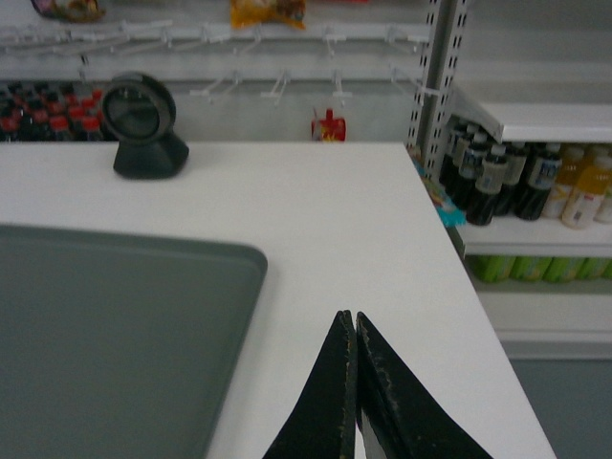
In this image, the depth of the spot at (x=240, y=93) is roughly 101.9 centimeters.
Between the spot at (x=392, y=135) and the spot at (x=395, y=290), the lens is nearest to the spot at (x=395, y=290).
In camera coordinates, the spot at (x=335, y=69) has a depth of 98.1 centimeters.
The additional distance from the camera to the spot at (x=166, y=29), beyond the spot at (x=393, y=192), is 38.8 centimeters.
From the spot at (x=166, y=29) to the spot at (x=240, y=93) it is 22.2 centimeters.
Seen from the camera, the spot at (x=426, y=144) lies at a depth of 112.1 centimeters.
